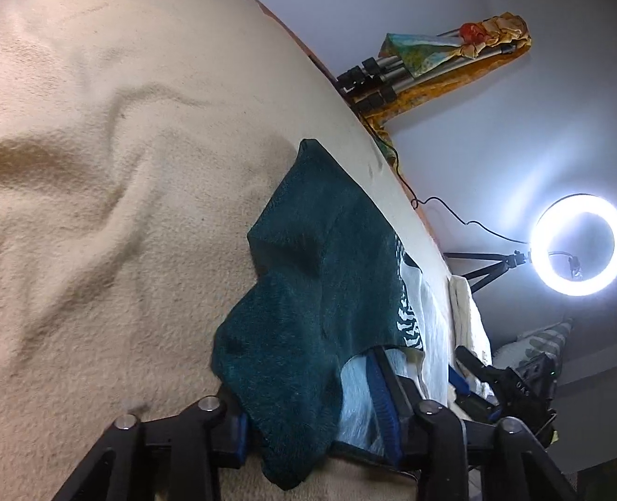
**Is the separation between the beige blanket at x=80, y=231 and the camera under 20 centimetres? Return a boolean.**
true

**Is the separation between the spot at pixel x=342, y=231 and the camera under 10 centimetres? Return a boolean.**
false

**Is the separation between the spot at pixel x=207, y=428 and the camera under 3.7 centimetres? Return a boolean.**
false

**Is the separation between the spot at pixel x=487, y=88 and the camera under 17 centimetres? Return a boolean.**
false

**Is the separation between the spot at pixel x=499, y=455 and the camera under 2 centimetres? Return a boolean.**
false

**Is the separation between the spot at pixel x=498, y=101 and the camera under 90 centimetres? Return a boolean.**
true

